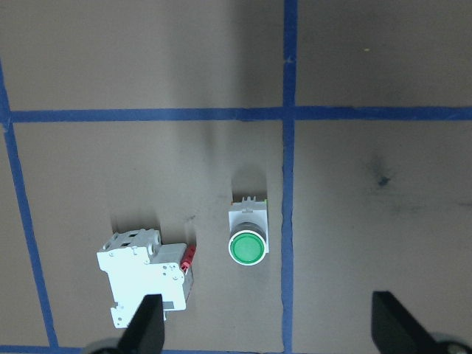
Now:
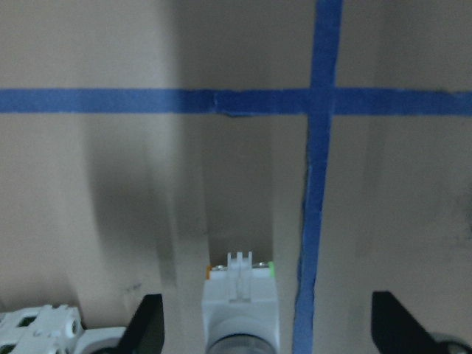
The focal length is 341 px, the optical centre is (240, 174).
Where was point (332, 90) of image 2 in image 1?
[294, 107]
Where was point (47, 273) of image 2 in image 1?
[144, 209]
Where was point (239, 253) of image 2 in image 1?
[248, 197]
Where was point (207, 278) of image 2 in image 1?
[231, 205]
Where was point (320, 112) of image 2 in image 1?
[288, 119]
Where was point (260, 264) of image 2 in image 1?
[260, 200]
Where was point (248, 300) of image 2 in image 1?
[251, 211]
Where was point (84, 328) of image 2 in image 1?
[161, 244]
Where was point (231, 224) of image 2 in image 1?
[244, 180]
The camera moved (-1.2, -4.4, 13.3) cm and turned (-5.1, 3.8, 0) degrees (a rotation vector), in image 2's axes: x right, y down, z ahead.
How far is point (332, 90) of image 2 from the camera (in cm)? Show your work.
Same point in image 1: (294, 107)
Lens distortion: small
Without the rotation = (294, 107) rotated by (5.1, -3.8, 0) degrees = (272, 76)
Parallax in x = 272 − 332 = -60 px
Pixels from centre = 272 − 240 = 32 px
Depth = (focal length × move right − pixels from centre × move ahead) ÷ parallax = (341 × (-1.2) − 32 × 13.3) ÷ (-60) = (-409.2 − 425.6) ÷ (-60) = -834.8 ÷ (-60) = 13.9 cm
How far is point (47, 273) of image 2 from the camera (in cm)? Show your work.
Same point in image 1: (144, 209)
Lens distortion: small
Without the rotation = (144, 209) rotated by (5.1, -3.8, 0) degrees = (120, 179)
Parallax in y = 179 − 273 = -94 px
Pixels from centre = 179 − 174 = 5 px
Depth = (focal length × move down − pixels from centre × move ahead) ÷ parallax = (341 × (-4.4) − 5 × 13.3) ÷ (-94) = (-1500.4 − 66.5) ÷ (-94) = -1566.9 ÷ (-94) = 16.7 cm
